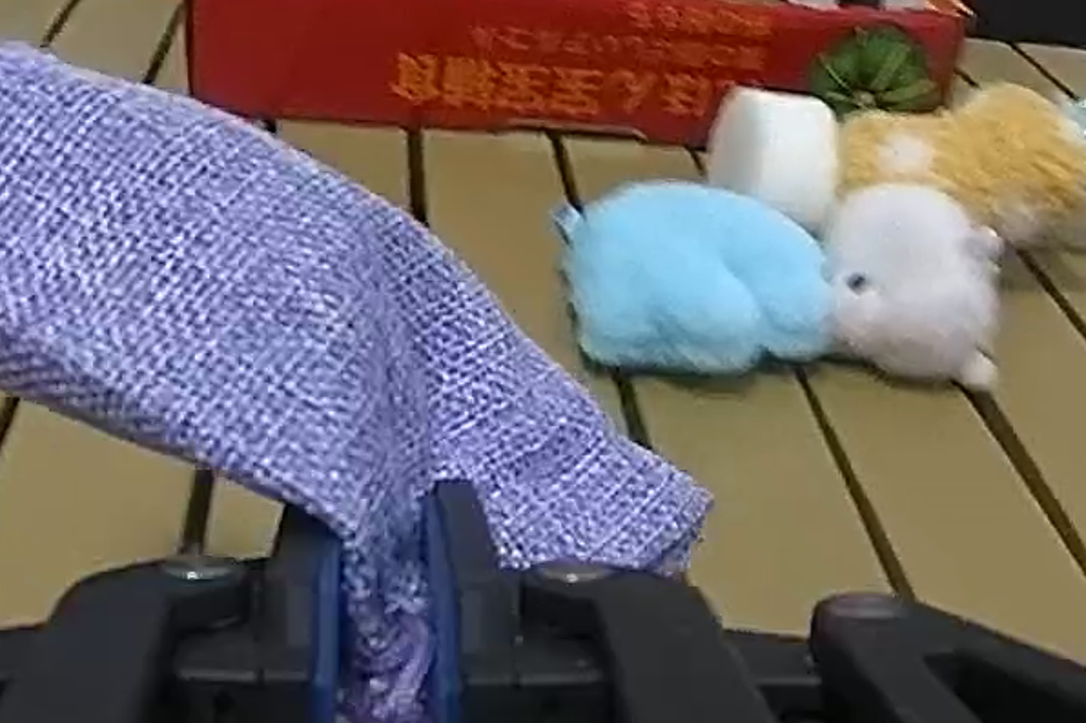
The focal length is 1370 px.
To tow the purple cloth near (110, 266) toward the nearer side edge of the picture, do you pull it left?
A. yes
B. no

A

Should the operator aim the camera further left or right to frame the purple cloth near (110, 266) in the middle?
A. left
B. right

A

